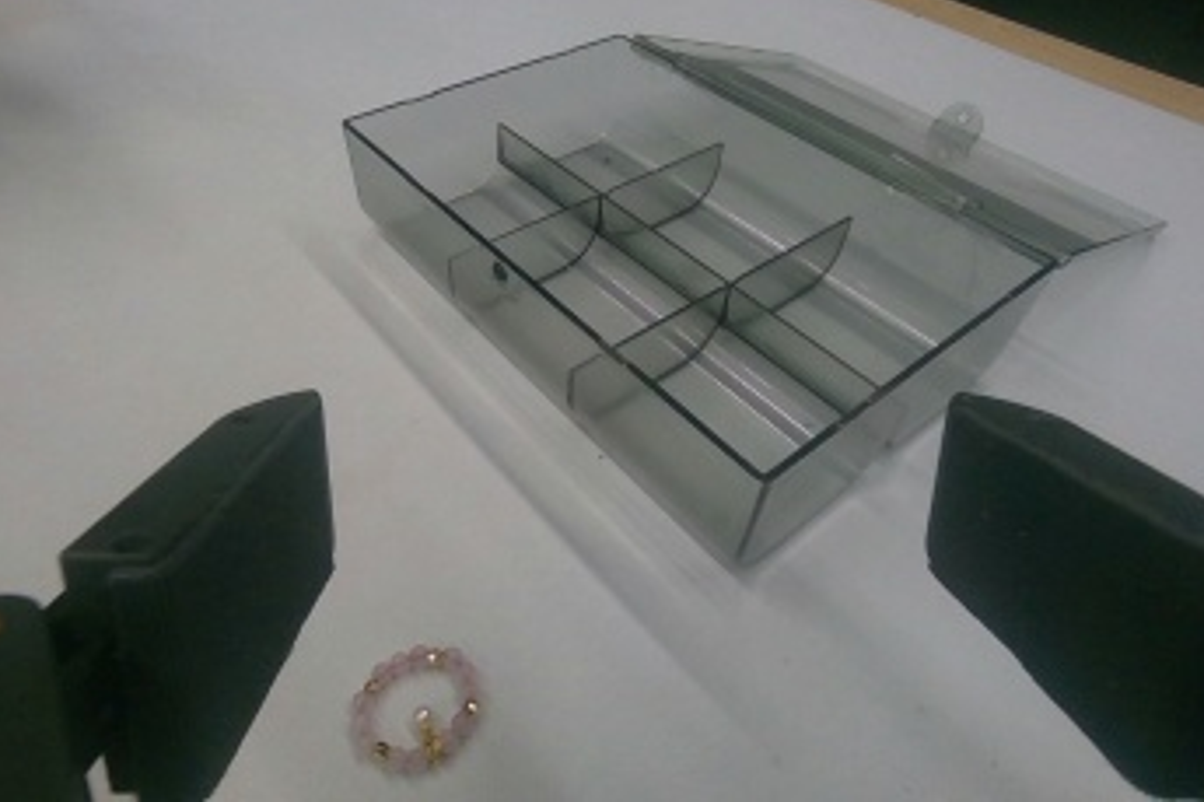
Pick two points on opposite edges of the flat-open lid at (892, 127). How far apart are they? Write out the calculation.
Real span: about 20.4 cm
Edge pixels: (721, 45), (1122, 238)
Span in pixels = sqrt((1122 - 721)^2 + (238 - 45)^2) = 445 px
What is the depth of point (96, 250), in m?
0.270
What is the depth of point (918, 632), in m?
0.178
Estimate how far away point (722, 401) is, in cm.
22.4
